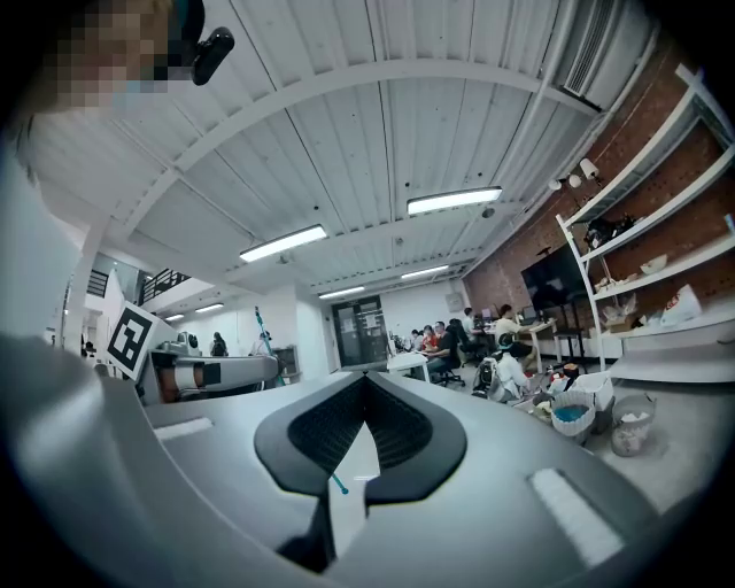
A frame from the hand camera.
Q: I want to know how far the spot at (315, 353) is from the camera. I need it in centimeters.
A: 438.2 centimeters
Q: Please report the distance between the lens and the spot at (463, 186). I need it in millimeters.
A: 2042 millimeters
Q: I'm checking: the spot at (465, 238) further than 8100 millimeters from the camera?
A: no
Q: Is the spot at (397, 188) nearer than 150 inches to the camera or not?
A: yes
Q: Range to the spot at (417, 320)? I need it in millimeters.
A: 4824 millimeters
